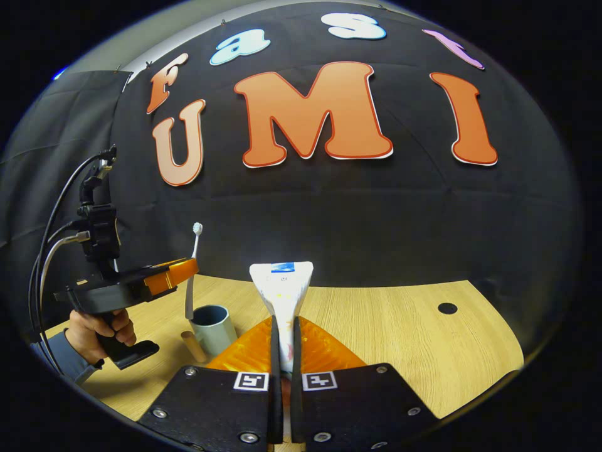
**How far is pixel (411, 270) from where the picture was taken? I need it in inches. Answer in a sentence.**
Pixel (411, 270) sits 18.0 inches from the camera.

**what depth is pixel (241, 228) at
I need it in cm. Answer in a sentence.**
Measured from the camera, pixel (241, 228) is 55.1 centimetres away.

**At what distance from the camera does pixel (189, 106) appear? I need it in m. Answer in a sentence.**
In this image, the depth of pixel (189, 106) is roughly 0.463 metres.

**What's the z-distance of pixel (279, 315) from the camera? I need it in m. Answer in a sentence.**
Pixel (279, 315) lies at roughly 0.123 metres from the camera.

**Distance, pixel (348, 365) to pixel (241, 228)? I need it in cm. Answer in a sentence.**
The vector from pixel (348, 365) to pixel (241, 228) has a length of 52.0 centimetres.

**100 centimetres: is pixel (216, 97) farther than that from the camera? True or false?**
false

